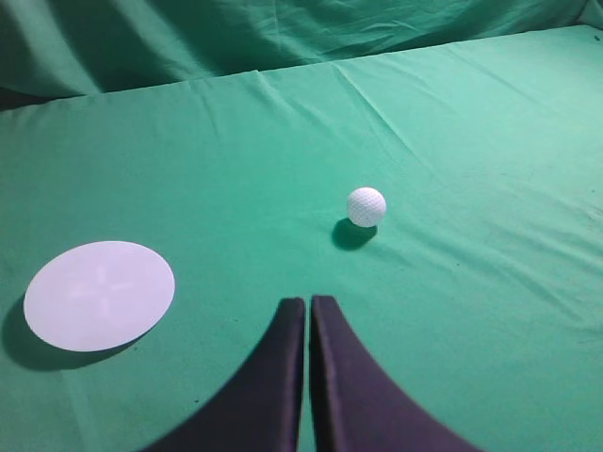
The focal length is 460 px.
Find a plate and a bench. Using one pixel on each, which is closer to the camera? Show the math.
Plate: pixel (98, 293), depth ≈ 40.0 cm
Bench: pixel (471, 141), depth ≈ 59.6 cm
Depths: 40.0 < 59.6
Closer to the camera: plate
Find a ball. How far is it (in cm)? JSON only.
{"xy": [367, 206], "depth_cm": 44.2}
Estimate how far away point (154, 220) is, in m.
0.48
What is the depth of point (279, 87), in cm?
71.4
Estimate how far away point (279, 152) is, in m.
0.58
